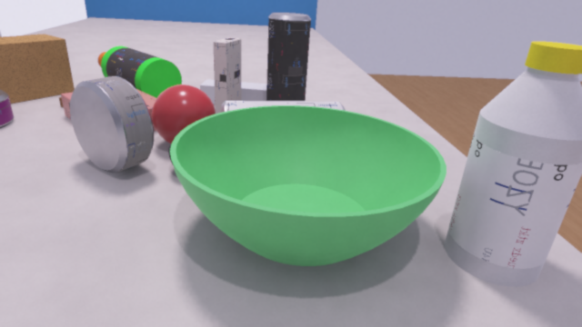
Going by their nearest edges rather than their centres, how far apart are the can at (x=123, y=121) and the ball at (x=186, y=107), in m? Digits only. 0.029
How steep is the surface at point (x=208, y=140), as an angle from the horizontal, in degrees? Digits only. 68
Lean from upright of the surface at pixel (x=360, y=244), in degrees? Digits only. 31
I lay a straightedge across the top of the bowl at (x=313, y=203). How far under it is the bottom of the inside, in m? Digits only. 0.062
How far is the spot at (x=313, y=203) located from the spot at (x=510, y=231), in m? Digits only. 0.145
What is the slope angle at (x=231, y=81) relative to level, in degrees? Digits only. 90
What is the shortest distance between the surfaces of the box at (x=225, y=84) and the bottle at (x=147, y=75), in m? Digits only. 0.074
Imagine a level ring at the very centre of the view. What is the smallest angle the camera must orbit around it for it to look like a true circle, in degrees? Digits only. 65
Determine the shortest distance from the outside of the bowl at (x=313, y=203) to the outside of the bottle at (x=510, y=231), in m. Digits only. 0.014
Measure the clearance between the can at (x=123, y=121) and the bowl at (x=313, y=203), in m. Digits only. 0.060
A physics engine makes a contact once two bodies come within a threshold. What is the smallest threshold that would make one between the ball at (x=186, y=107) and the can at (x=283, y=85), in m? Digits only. 0.098
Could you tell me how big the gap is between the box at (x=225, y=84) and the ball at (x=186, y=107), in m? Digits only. 0.071
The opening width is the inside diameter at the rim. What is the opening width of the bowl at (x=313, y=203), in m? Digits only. 0.183
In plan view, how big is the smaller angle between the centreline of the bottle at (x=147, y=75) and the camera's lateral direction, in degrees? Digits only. 44
